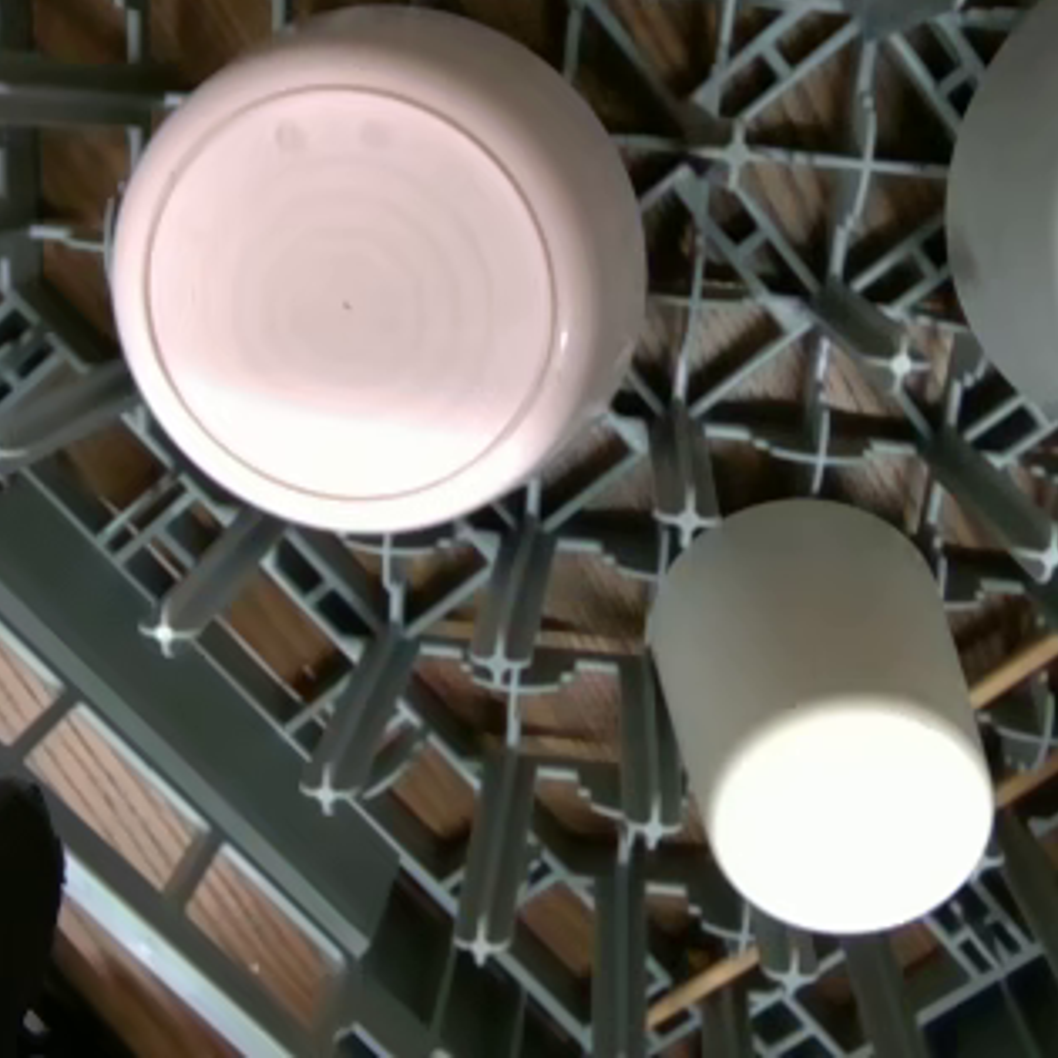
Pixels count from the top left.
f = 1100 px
1. I'm curious how wide the white cup located at (817,690) is. (Unit: cm)
~6.1 centimeters.
2. Measure longest side of the white cup located at (817,690). (Unit: cm)
~9.9 centimeters.
3. Depth reading at the white cup located at (817,690), in cm?
~21.0 centimeters.
